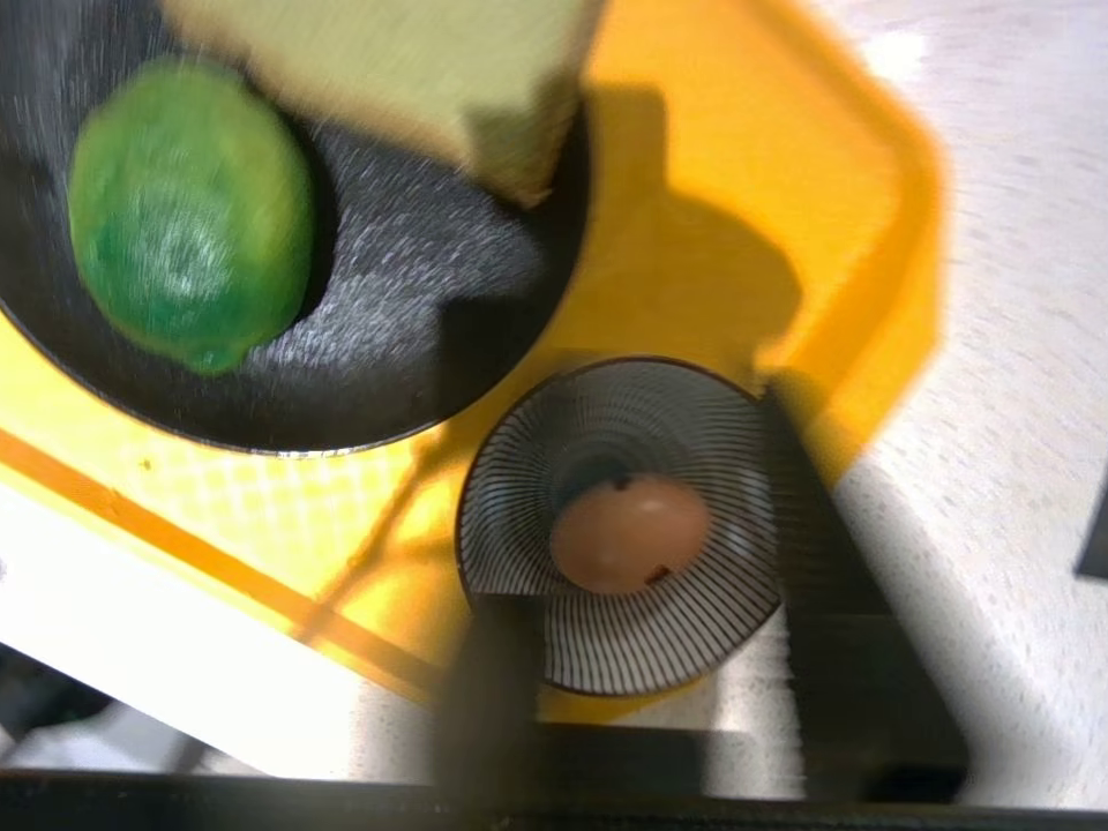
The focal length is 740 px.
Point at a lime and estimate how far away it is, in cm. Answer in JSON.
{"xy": [191, 186], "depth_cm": 18.4}
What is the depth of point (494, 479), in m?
0.21
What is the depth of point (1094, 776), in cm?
38.0
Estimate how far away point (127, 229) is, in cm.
18.3
